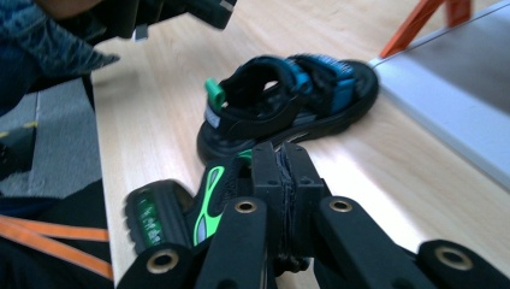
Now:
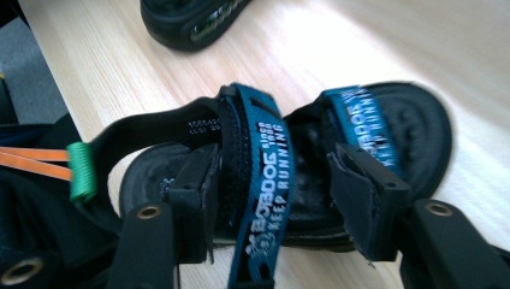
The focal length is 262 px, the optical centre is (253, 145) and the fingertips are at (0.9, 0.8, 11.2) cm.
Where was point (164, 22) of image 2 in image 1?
[215, 155]
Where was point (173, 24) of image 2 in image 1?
[220, 158]
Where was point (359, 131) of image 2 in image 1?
out of view
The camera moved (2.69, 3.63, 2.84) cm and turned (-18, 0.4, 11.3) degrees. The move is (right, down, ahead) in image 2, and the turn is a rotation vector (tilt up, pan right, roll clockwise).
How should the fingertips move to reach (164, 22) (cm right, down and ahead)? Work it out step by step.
In image 1: (215, 155)
Lens distortion: small
Without the rotation = (215, 155) rotated by (18, -0.4, -11.3) degrees = (206, 79)
Parallax in y = 79 − 22 = 57 px
Pixels from centre = 79 − 145 = -66 px
Depth = (focal length × move down − pixels from centre × move ahead) ÷ parallax = (262 × 3.63 − (-66) × 2.84) ÷ 57 = (951.06 − (-187.44)) ÷ 57 = 1138.5 ÷ 57 = 20.0 cm
Right of the camera ≈ -6.9 cm
Down from the camera ≈ -9.5 cm
Offset = (right, down, depth) − fingertips = (-6.9, -9.5, 20.0) − (0.9, 0.8, 11.2) = (-7.8, -10.3, 8.8) cm
Between the fingers? no
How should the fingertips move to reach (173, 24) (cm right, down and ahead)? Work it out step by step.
In image 1: (220, 158)
Lens distortion: small
Without the rotation = (220, 158) rotated by (18, -0.4, -11.3) degrees = (212, 81)
Parallax in y = 81 − 24 = 57 px
Pixels from centre = 81 − 145 = -64 px
Depth = (focal length × move down − pixels from centre × move ahead) ÷ parallax = (262 × 3.63 − (-64) × 2.84) ÷ 57 = (951.06 − (-181.76)) ÷ 57 = 1132.82 ÷ 57 = 19.9 cm
Right of the camera = (x − centre x) × depth ÷ focal length = (173 − 253) × 19.9 ÷ 262 = -6.1 cm
Down from the camera = (y − centre y) × depth ÷ focal length = (24 − 145) × 19.9 ÷ 262 = -9.2 cm
Offset = (right, down, depth) − fingertips = (-6.1, -9.2, 19.9) − (0.9, 0.8, 11.2) = (-7.0, -10.0, 8.7) cm
Between the fingers? no
